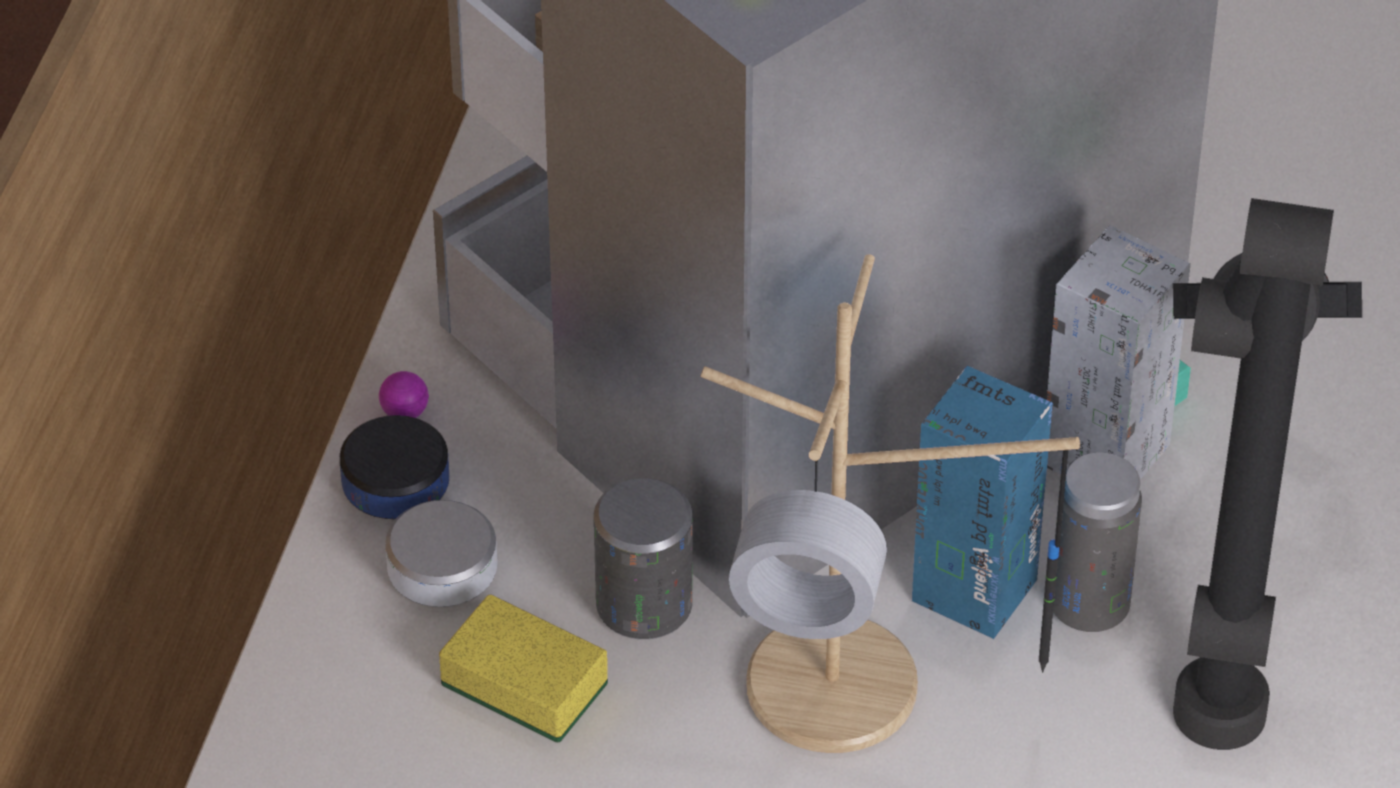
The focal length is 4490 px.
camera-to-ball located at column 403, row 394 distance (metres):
3.54
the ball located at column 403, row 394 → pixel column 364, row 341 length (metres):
0.74
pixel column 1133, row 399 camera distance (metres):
3.43
